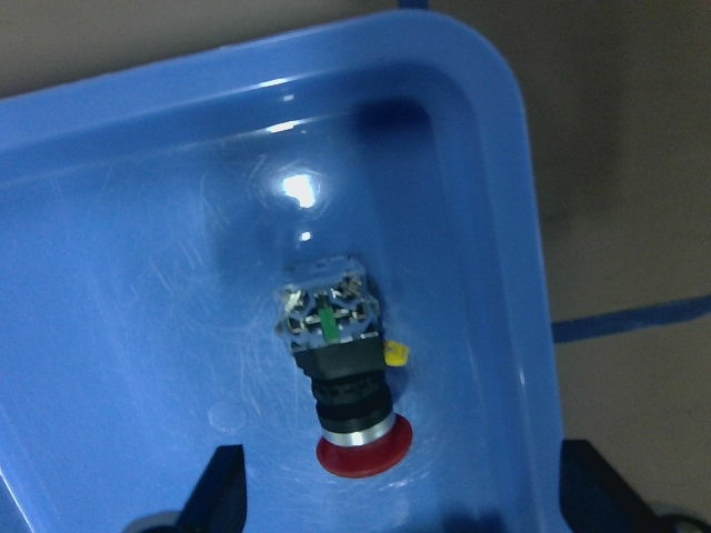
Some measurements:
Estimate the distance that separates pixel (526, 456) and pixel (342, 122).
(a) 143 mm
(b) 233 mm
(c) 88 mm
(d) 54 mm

a

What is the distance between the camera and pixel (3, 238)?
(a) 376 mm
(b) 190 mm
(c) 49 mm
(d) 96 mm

b

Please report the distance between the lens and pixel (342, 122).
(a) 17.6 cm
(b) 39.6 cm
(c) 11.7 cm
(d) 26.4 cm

a

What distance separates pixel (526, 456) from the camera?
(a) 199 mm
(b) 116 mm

a

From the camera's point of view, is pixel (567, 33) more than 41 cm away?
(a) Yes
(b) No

b

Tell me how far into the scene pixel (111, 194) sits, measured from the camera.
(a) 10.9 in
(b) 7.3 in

b

